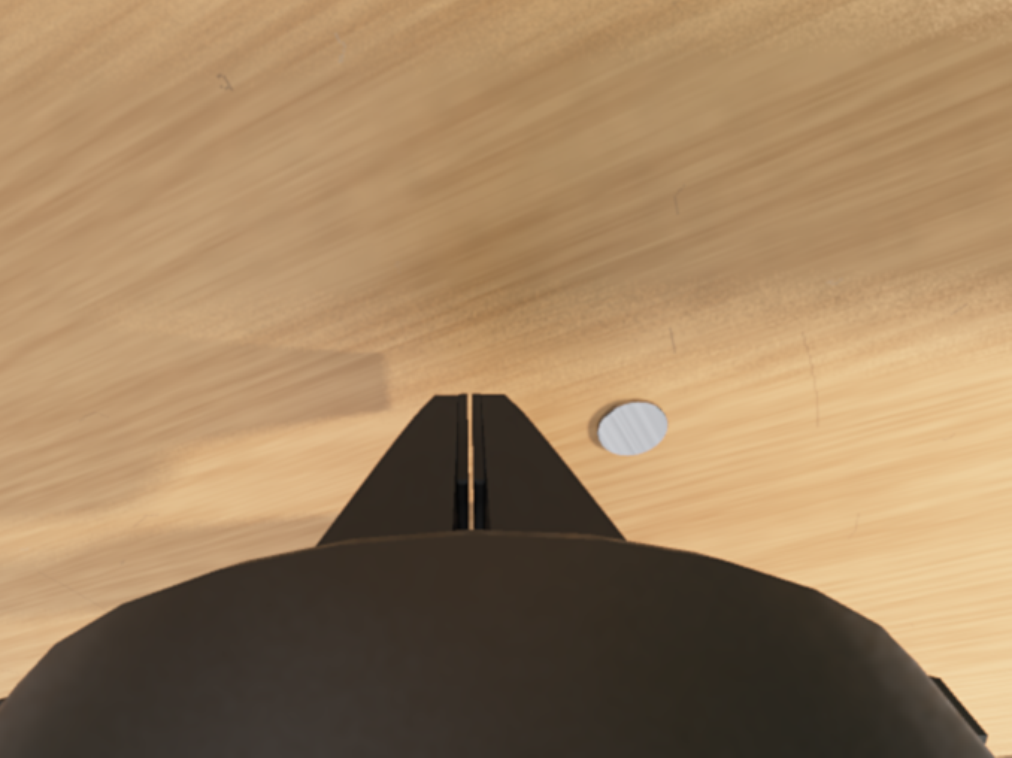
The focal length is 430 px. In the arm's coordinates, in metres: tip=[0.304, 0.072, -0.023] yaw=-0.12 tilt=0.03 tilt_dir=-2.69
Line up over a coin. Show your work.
Coin: pixel (632, 427)
Going straight down, the gripper lands at: (471, 377)
Offset right in the image ≈ 0.046 m
Offset up in the image ≈ -0.016 m
Image right, in the arm's axes = (cos(yaw), sin(yaw)) = (cos(-0.12), sin(-0.12)) = (0.993, -0.120)
Image up, in the arm's axes = (-sin(yaw), cos(yaw)) = (0.120, 0.993)
Move = offset right · image right + offset up · image up = 0.046 · (0.993, -0.120) + (-0.016) · (0.120, 0.993) = (0.044, -0.021) m
New position = tip + move = (0.304, 0.072) + (0.044, -0.021) = (0.348, 0.051) m
Distance to move = √(0.044² + (-0.021)²) = 0.049 m
Lined up to begin with (within 0.02 m)? 0.049 ≥ 0.02, so no
